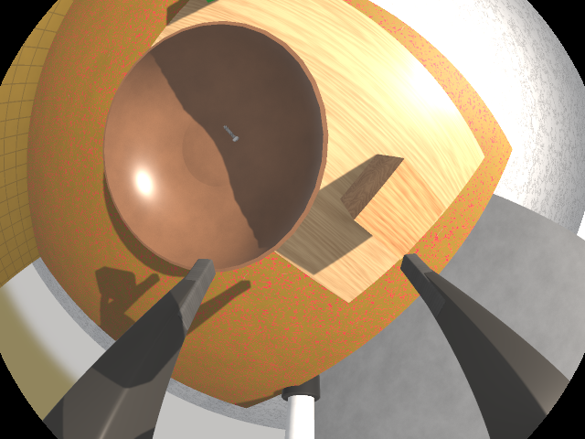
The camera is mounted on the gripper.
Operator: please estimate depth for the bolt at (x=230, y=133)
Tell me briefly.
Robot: The bolt at (x=230, y=133) sits about 6.4 inches away.
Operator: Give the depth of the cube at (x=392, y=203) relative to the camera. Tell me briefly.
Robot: Looks like 5.1 inches.
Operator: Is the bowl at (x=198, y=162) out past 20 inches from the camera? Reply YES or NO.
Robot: NO
